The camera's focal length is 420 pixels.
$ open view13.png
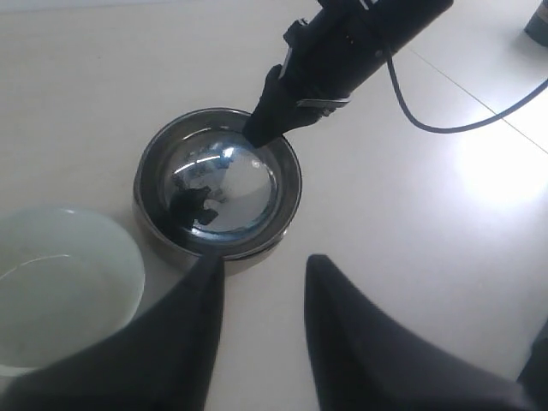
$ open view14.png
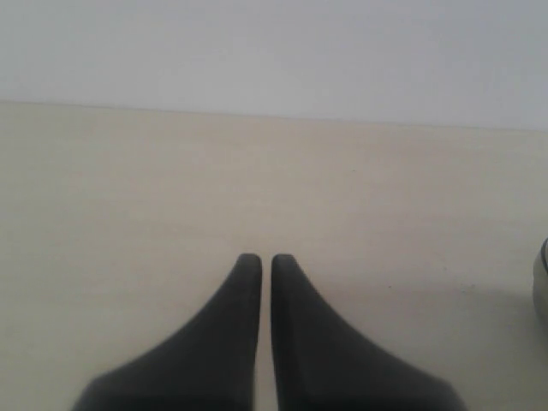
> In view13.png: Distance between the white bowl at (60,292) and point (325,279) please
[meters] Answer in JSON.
{"answer_m": 0.303}
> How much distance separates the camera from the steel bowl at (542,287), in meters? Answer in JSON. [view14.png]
{"answer_m": 0.337}
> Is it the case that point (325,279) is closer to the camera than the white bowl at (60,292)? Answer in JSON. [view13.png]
{"answer": true}
